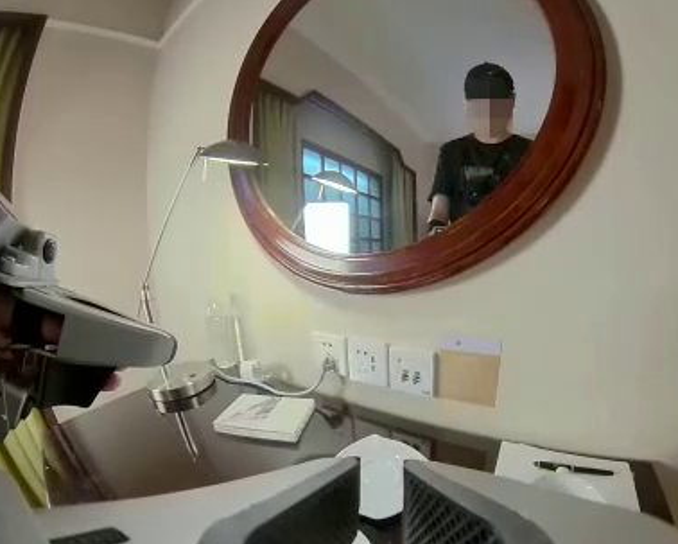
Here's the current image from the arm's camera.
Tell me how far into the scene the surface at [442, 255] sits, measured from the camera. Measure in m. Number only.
0.383

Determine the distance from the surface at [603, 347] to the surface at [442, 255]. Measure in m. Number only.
0.273

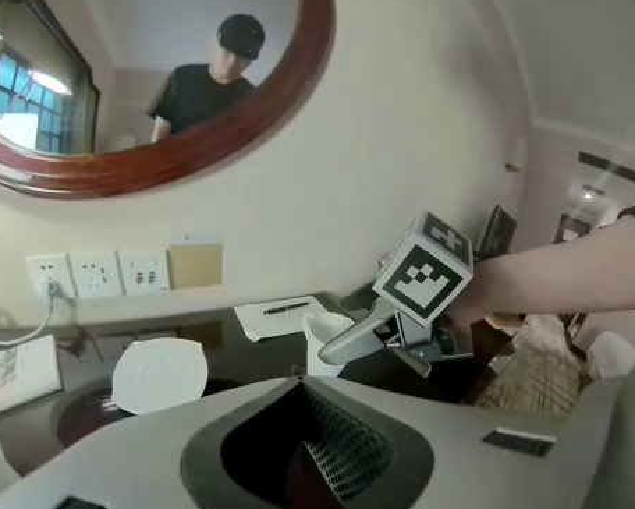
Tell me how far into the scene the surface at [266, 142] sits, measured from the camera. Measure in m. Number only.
0.379

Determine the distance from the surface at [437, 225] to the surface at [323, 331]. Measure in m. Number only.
0.229

